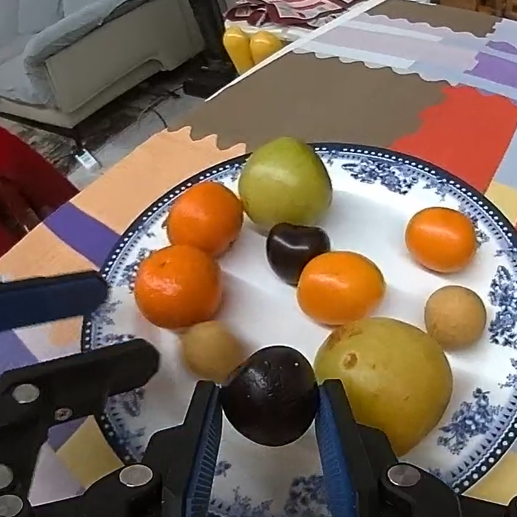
Which way the big yellow-green fruit at pixel (386, 380) moves to reach the dark purple fruit at pixel (273, 394), left or right in the image: left.
Moving the big yellow-green fruit at pixel (386, 380) over to the tan fruit at pixel (212, 352) requires a horizontal shift in the frame to the left.
Relative to the tan fruit at pixel (212, 352), the dark purple fruit at pixel (273, 394) in camera depth is closer.
